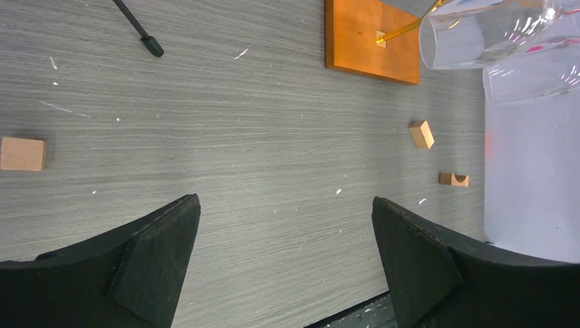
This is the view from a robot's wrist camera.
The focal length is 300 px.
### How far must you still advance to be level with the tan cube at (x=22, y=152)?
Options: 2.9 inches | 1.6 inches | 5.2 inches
2.9 inches

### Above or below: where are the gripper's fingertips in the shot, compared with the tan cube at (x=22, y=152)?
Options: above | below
below

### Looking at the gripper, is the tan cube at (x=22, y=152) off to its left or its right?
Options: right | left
left

